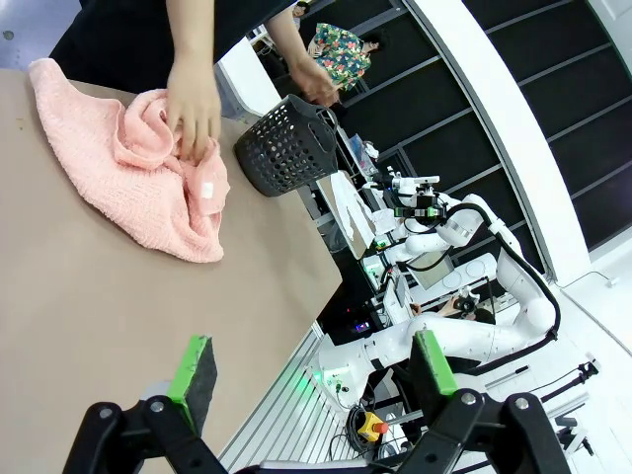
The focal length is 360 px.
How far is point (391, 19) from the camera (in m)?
3.738
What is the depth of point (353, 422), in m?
1.043
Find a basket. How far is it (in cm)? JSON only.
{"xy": [284, 146], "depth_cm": 83.2}
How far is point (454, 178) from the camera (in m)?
4.142
